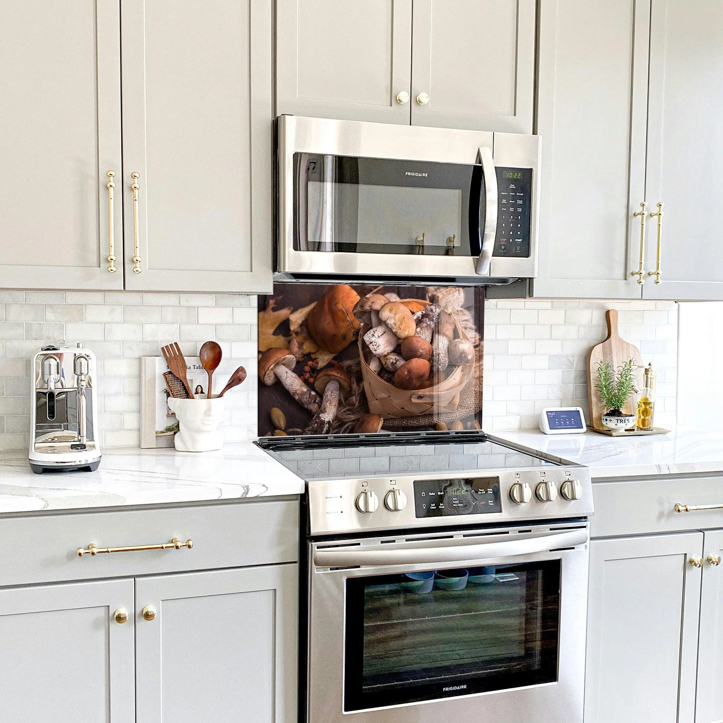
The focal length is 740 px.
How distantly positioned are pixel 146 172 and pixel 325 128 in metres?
0.51

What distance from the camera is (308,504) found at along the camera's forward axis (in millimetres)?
1847

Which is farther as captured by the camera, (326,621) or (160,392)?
(160,392)

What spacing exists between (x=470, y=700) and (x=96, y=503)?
112 centimetres

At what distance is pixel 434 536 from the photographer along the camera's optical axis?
1.93 metres

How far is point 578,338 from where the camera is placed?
2.82 meters

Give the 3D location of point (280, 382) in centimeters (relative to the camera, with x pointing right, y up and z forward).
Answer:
(-27, -7, 247)

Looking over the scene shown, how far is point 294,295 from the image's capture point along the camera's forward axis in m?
2.47

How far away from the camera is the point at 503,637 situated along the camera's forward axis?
6.69 feet

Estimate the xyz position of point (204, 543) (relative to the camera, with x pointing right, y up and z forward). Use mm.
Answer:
(-384, -444, 1804)

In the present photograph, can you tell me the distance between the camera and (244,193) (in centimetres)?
208

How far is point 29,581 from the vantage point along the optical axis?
5.55 ft

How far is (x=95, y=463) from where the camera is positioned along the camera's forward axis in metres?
1.96

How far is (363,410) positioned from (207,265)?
790 millimetres

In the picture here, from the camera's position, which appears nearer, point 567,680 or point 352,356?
point 567,680

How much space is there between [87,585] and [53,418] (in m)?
0.47

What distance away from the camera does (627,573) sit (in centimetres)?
217

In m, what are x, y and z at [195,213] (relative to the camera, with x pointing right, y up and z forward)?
(-0.46, 0.41, 2.04)

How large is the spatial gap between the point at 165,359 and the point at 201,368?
0.12 m

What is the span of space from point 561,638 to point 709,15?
2.07 metres
